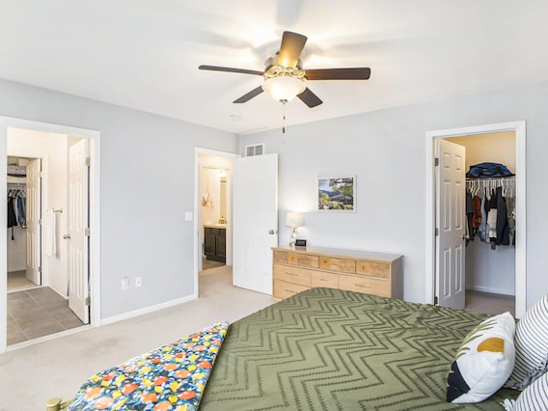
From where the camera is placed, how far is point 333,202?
14.0 feet

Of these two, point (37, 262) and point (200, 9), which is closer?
point (200, 9)

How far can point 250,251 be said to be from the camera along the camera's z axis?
494 cm

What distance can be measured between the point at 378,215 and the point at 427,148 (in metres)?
0.94

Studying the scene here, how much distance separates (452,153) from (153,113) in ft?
12.1

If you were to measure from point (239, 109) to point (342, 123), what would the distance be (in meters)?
1.36

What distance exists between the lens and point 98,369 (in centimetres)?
257

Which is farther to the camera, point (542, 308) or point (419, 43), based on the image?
point (419, 43)

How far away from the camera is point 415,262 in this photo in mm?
3630

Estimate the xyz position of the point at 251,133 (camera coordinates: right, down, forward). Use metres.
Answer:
(-0.37, -1.16, 5.12)

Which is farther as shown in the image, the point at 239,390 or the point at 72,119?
the point at 72,119

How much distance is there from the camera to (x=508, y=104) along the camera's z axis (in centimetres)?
312

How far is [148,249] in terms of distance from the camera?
399 cm

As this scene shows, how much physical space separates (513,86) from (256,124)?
299cm

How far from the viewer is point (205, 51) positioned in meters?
2.40

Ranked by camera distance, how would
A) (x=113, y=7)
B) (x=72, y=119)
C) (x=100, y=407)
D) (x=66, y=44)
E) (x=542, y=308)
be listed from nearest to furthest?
(x=100, y=407), (x=542, y=308), (x=113, y=7), (x=66, y=44), (x=72, y=119)

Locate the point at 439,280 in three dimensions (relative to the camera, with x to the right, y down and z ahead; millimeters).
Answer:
(1848, 835, 3575)

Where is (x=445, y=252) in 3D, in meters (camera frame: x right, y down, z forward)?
(1.98, 0.54, 3.70)

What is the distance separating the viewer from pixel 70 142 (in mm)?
4290

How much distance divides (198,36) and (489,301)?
15.4 feet

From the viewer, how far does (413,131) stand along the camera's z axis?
365 centimetres

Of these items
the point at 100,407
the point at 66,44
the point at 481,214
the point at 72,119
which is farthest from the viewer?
the point at 481,214

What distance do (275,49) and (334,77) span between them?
18.7 inches
